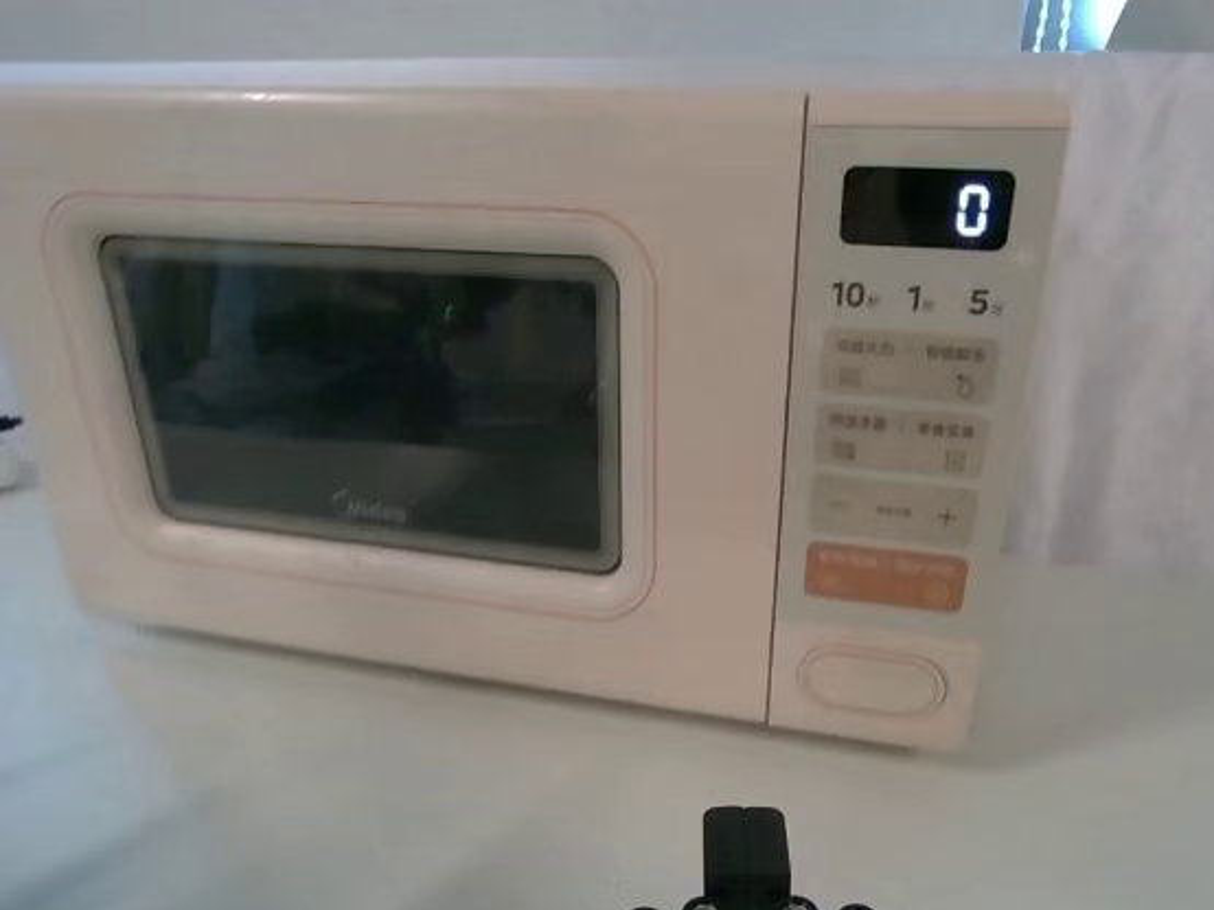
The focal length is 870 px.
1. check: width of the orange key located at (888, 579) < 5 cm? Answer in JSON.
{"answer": true}
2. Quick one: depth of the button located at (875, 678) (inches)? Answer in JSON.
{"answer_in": 13.3}
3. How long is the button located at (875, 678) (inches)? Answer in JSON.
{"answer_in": 2.2}
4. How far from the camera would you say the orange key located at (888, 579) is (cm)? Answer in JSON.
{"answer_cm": 32.0}
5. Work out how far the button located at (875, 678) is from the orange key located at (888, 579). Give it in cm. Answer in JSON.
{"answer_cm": 4.3}
